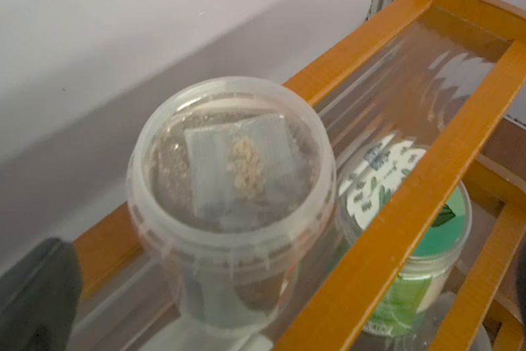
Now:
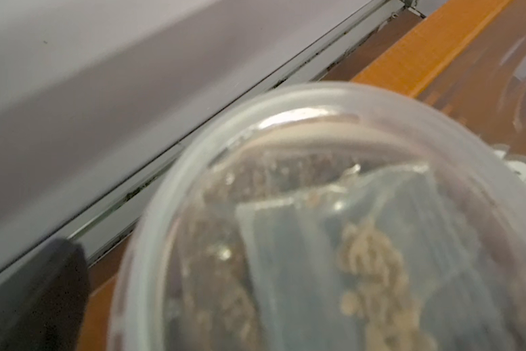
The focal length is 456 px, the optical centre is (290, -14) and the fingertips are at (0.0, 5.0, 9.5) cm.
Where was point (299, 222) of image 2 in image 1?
[213, 136]
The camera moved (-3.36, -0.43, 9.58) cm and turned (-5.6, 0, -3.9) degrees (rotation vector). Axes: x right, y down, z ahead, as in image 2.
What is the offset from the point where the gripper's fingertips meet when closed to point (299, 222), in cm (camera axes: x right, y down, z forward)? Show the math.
Same point in image 1: (213, 136)
Lens distortion: small
Corrected for the turn = (213, 136) rotated by (5.6, 0, 3.9) degrees = (207, 83)
Parallax in y = 83 - 222 = -139 px
Pixels from centre = 83 - (-14) = 97 px
Depth = (focal length · move down - pixels from centre · move ahead) / parallax = (456 · (-0.43) - 97 · 9.58) / (-139) = (-196.08 - 929.26) / (-139) = -1125.34 / (-139) = 8.1 cm
Right of the camera ≈ 0.2 cm
Down from the camera ≈ 3.9 cm
Offset = (right, down, depth) - fingertips = (0.2, 3.9, 8.1) - (0.0, 5.0, 9.5) = (0.2, -1.1, -1.4) cm
Between the fingers? maybe
